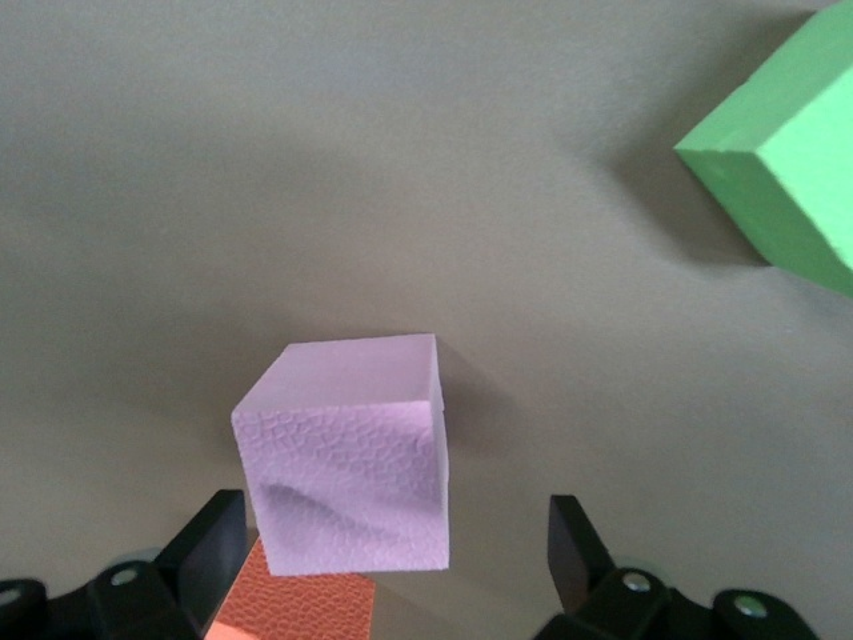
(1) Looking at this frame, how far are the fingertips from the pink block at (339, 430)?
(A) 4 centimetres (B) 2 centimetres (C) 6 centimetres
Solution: A
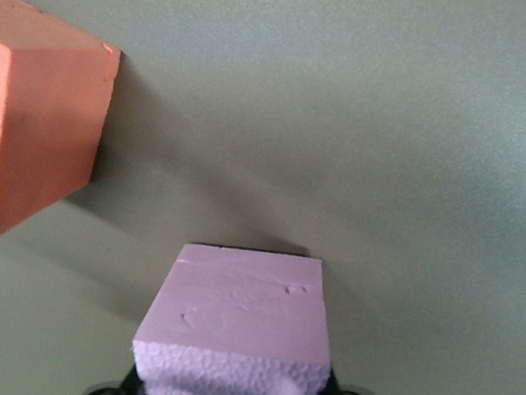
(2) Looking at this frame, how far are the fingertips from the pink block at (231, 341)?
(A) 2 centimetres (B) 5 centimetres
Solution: B
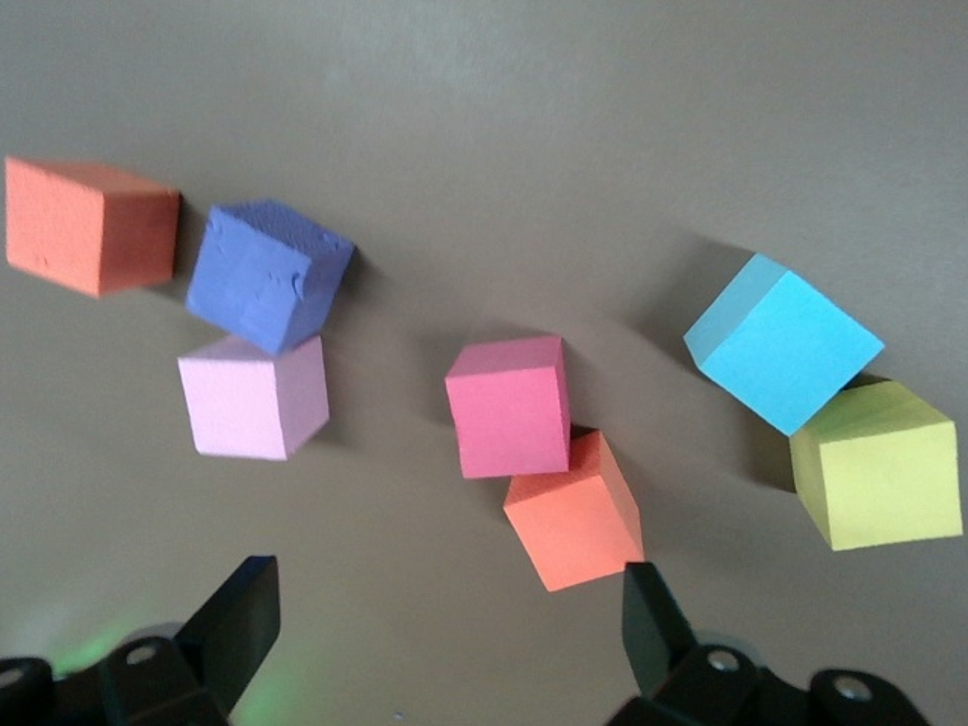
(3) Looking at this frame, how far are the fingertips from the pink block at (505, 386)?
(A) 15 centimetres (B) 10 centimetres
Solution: A
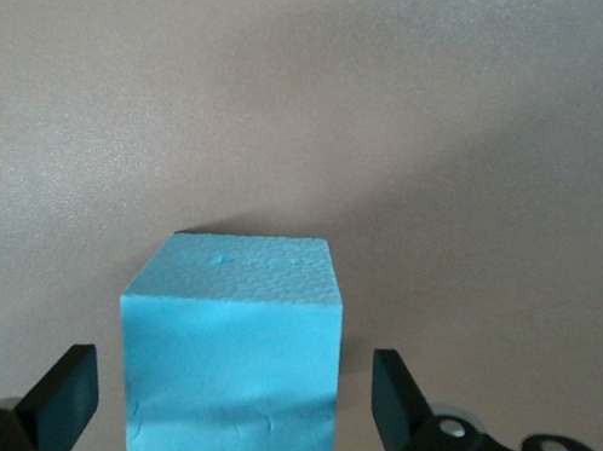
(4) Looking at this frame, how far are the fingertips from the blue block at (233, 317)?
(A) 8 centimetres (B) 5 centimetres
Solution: B
